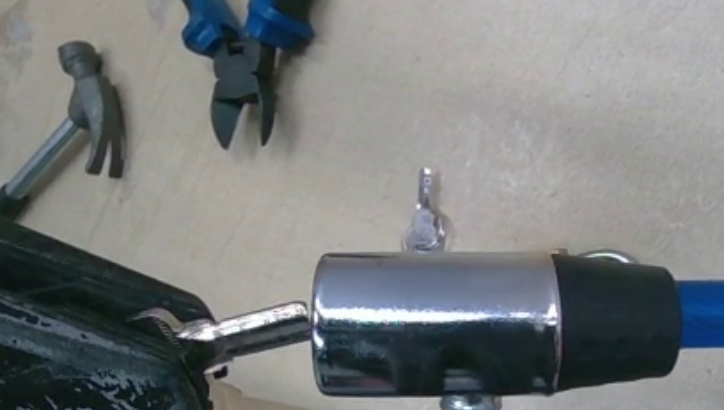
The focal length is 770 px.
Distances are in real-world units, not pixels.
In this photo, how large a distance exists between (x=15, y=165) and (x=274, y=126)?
0.184 m

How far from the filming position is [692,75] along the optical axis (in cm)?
23.1

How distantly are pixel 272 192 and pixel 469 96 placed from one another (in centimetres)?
9.7

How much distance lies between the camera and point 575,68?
25.5 centimetres

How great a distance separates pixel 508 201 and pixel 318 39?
0.360 feet

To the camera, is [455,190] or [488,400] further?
[455,190]

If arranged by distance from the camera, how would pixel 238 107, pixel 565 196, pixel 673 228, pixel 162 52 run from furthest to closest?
pixel 162 52
pixel 238 107
pixel 565 196
pixel 673 228

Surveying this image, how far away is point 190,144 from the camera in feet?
1.193

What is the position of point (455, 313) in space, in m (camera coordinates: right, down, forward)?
(0.015, 0.017, 0.119)

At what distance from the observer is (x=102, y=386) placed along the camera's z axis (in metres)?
0.131

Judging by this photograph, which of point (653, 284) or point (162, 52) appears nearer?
point (653, 284)

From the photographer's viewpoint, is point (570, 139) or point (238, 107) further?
point (238, 107)

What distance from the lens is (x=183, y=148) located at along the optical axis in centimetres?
36.6

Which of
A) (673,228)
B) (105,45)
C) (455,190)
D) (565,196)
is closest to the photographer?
(673,228)

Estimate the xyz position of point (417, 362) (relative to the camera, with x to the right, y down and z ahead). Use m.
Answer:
(0.009, 0.025, 0.120)

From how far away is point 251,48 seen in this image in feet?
1.057

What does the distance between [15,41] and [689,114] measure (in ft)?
1.188

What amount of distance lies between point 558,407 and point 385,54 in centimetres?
14.7

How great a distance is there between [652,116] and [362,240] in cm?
11.8

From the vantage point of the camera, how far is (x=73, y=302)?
136 millimetres

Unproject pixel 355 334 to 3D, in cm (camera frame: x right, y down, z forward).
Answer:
(-0.1, 2.0, 12.0)

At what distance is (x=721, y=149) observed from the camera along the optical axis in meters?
0.223

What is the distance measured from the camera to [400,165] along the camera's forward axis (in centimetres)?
29.4
